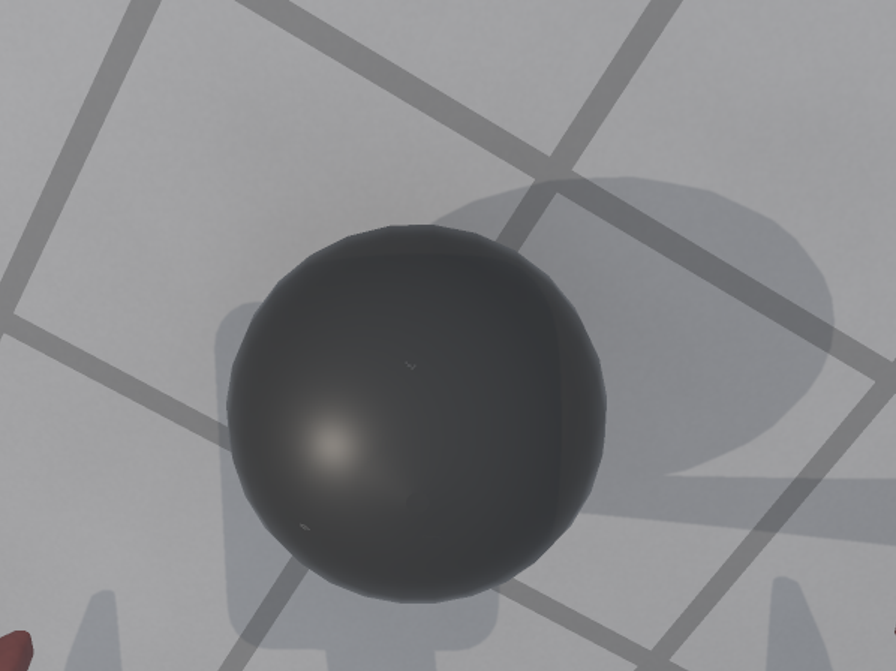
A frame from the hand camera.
(1) What is the full left/right, up/down, forward/back move of the jaws toward the ball? No need to be exact.
Solution: 1 centimetre to the left / 3 centimetres up / 0 centimetres back.
(2) What planar move lines the claw up with the spot at pixel (666, 246), no forward motion? No need to be exact.
Solution: 3 centimetres to the right / 3 centimetres up.
(3) Distance from the end of the fingers to the spot at pixel (26, 602), please. No need to be exact.
Solution: 7 centimetres.
